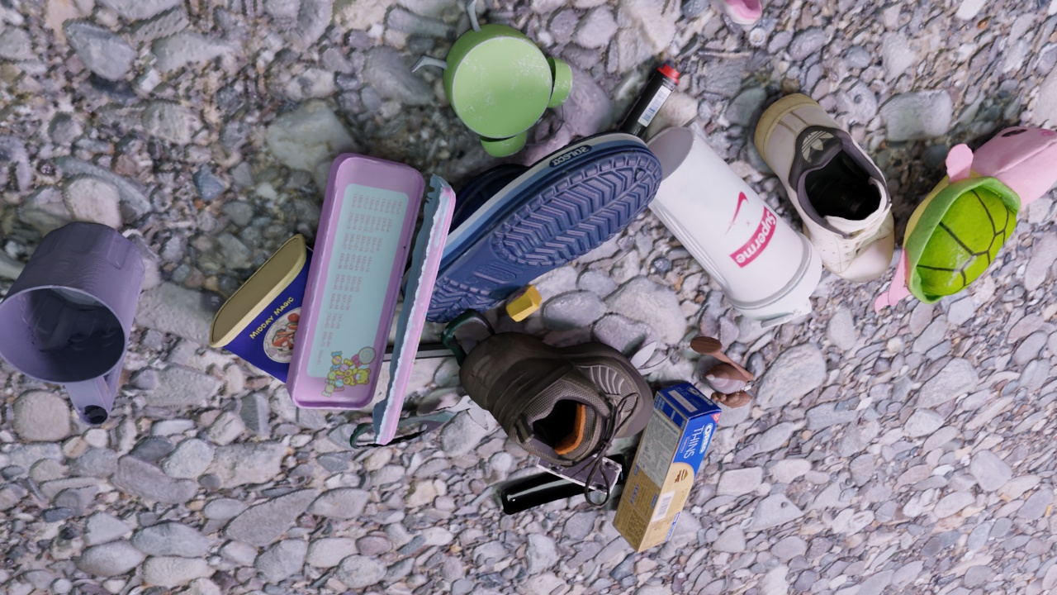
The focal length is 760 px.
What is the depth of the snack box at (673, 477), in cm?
86.6
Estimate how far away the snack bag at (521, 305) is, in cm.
68.5
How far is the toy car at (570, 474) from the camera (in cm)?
84.5
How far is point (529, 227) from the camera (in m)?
0.582
